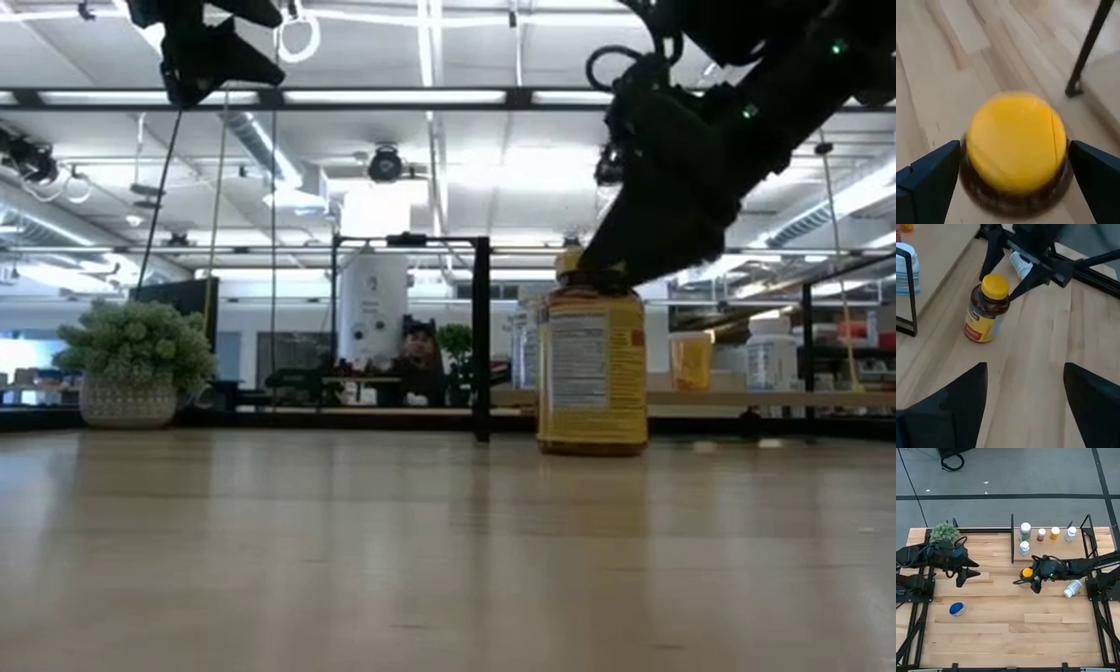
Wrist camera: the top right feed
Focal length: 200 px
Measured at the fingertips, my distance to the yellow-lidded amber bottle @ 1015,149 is 20 mm.
